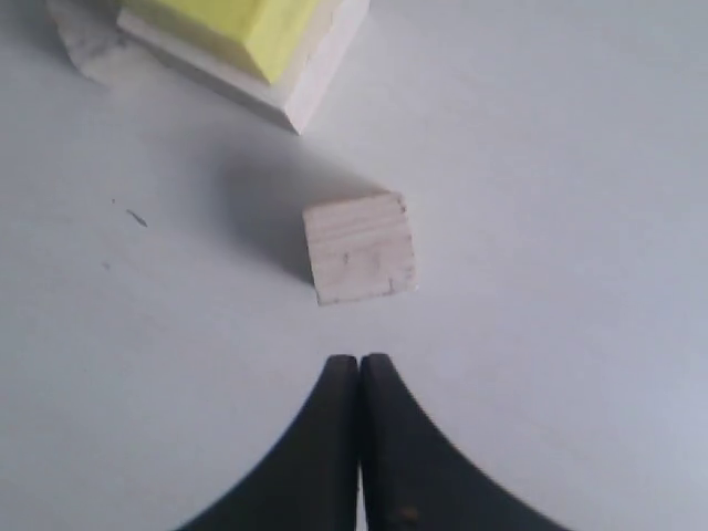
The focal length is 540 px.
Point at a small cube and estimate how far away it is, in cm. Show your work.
Position in the image: (360, 240)
Edges: (309, 257), (411, 240)
Apparent size = sqrt((411 - 309)^2 + (257 - 240)^2) = 103 px
Physical size: about 5.0 cm
Distance = focal length * physical size / apparent size = 540 * 5.0 / 103 = 26.2 cm
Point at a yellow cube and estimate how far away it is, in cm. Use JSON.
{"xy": [254, 35], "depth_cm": 17.8}
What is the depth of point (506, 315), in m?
0.314
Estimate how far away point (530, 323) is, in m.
0.314
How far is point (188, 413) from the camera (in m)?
0.316
